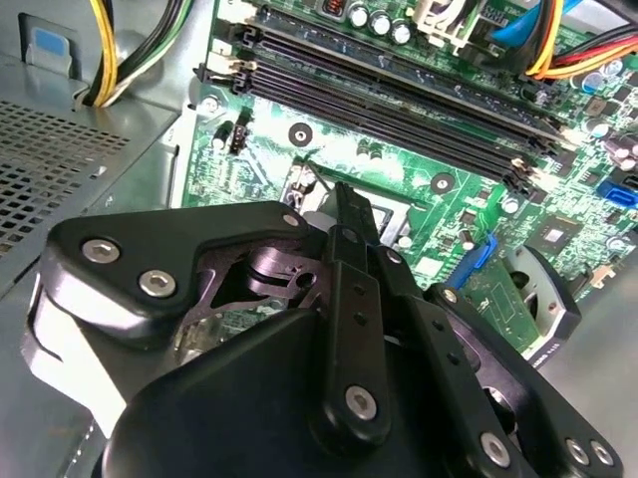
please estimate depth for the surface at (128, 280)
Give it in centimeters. I'd say 7.0 cm.
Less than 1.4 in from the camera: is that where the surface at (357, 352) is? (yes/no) no
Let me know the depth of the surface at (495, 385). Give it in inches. Its depth is about 4.2 in.
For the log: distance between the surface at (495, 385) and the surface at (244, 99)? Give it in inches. Best guess: 5.9 in.
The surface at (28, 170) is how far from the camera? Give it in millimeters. Roughly 126 mm from the viewpoint.
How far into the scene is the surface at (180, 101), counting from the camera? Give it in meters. It's about 0.191 m away.
